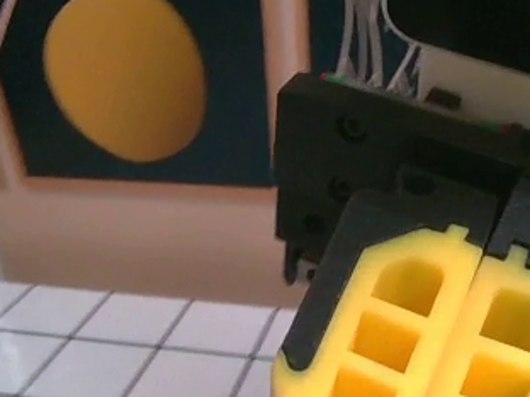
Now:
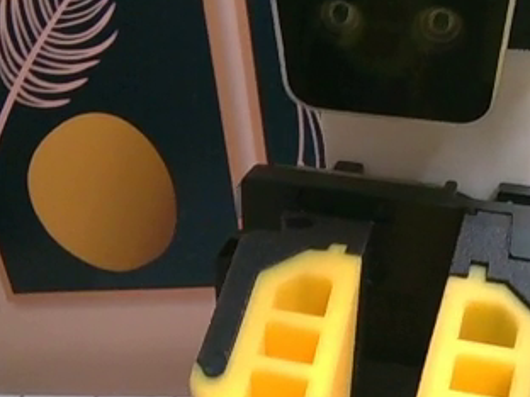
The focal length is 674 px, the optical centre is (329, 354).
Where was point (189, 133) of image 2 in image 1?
[225, 13]
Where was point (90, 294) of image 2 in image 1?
[108, 183]
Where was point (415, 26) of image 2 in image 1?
moved
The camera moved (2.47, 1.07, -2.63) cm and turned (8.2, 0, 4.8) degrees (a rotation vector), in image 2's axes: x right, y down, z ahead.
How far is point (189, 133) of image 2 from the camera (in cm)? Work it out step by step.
Match in image 1: (225, 13)
Lens distortion: small
With the camera's turn undone = (225, 13) rotated by (-8.2, 0, -4.8) degrees = (208, 136)
Parallax in x = 208 − 189 = 19 px
Pixels from centre = 208 − 329 = -121 px
Depth = (focal length × move right − pixels from centre × move ahead) / parallax = (674 × 2.47 − (-121) × (-2.63)) / 19 = (1664.78 − 318.23) / 19 = 1346.55 / 19 = 70.9 cm
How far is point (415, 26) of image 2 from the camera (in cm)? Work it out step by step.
Match in image 1: it moved, so can't triangulate
Depth by eye ≈ 12.1 cm
